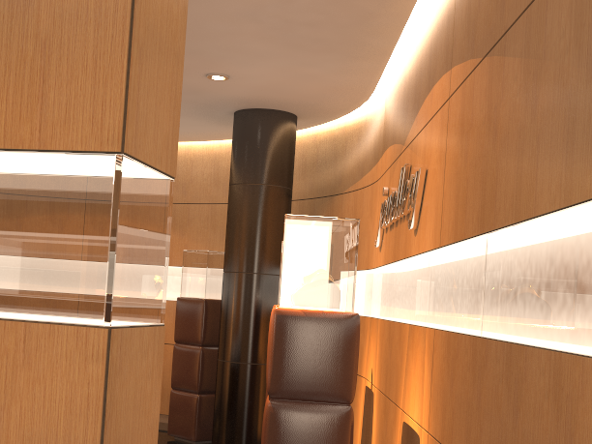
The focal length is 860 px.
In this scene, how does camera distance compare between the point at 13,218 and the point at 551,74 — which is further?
the point at 551,74

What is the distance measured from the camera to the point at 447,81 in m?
4.47

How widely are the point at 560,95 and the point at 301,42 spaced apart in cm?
356

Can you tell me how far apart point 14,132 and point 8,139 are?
0.02m

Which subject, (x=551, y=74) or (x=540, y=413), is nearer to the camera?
(x=540, y=413)

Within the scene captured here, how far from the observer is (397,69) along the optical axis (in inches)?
260

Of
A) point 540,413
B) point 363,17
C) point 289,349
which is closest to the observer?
point 540,413

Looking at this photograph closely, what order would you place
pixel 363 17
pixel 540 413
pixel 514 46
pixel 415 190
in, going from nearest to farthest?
1. pixel 540 413
2. pixel 514 46
3. pixel 415 190
4. pixel 363 17

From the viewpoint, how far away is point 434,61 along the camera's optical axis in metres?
4.91

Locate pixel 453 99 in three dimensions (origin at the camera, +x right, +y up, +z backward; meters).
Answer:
(0.76, 0.59, -4.28)

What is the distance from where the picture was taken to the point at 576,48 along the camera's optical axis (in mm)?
2513

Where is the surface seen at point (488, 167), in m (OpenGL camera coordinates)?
(0.75, 0.21, -3.44)

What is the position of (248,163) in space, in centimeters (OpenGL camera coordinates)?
(-45, 54, -806)

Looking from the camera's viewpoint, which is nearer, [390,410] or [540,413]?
[540,413]

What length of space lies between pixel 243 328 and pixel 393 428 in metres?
2.75

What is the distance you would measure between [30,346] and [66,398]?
5.9 inches

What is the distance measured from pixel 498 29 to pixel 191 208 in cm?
690

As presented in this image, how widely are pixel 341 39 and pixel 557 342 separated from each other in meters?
3.78

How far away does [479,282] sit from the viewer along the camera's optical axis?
345 cm

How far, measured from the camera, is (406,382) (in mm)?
5010

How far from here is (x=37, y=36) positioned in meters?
2.04

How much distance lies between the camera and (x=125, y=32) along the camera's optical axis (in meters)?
2.00

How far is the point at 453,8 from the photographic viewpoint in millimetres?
4475
